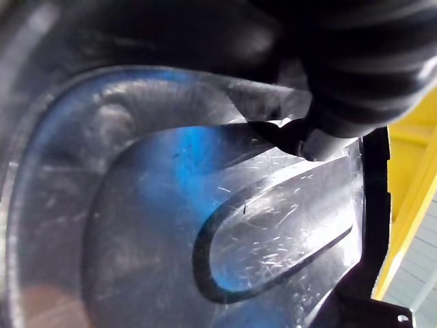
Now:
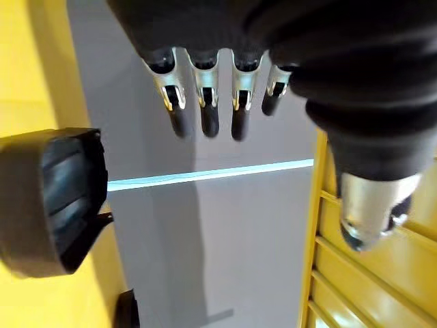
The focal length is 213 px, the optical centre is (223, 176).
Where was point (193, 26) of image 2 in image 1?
on the gripper
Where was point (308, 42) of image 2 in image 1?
on the gripper
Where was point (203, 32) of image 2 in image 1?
on the gripper
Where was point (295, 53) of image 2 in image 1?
on the gripper
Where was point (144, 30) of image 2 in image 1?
on the gripper
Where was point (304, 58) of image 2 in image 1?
on the gripper
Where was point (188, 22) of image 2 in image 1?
on the gripper
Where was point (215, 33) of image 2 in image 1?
on the gripper
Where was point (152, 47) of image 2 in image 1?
on the gripper
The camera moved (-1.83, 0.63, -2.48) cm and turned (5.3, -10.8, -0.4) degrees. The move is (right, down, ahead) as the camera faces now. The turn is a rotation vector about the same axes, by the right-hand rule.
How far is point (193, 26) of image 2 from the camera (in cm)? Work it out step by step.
Match in image 1: it moves with the camera, so can't triangulate
Estimated depth ≈ 6.3 cm
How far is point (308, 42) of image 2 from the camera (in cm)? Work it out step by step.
Match in image 1: it moves with the camera, so can't triangulate
Estimated depth ≈ 5.6 cm
